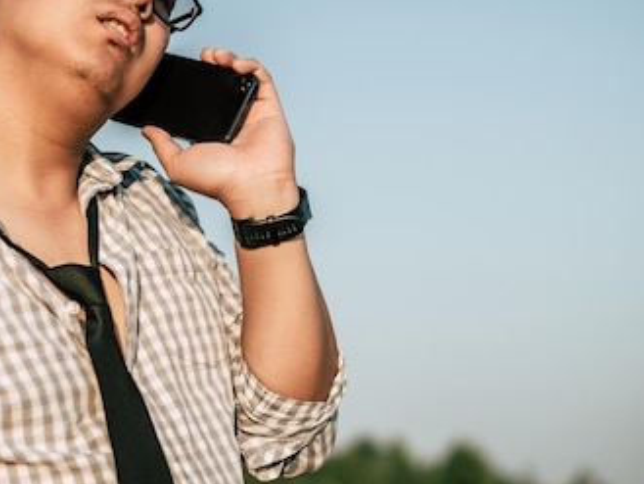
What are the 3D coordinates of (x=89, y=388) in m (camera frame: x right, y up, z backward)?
(-0.43, -0.27, -1.87)

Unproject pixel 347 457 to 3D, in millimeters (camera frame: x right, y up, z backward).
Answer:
(1528, -13380, -64152)

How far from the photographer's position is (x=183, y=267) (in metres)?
2.34

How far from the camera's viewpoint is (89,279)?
197cm

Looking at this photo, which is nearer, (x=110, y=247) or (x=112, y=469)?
(x=112, y=469)

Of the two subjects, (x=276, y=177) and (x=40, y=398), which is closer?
(x=40, y=398)

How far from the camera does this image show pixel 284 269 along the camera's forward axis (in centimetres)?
237

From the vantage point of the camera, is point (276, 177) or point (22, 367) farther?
point (276, 177)

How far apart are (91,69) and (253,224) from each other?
0.55m

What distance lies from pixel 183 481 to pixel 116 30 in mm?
955

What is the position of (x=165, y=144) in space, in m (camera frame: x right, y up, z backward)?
(-0.40, 0.25, -2.58)

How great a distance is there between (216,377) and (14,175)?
2.05 feet

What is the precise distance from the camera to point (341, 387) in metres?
2.47

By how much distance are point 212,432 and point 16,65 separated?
878 mm

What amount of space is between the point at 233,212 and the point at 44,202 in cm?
46

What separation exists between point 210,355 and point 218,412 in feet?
0.47

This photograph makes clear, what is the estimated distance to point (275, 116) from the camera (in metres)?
2.59

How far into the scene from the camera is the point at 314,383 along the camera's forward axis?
2.37m

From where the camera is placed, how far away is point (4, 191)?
211cm

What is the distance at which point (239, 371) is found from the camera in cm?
236

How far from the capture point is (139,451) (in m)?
1.82
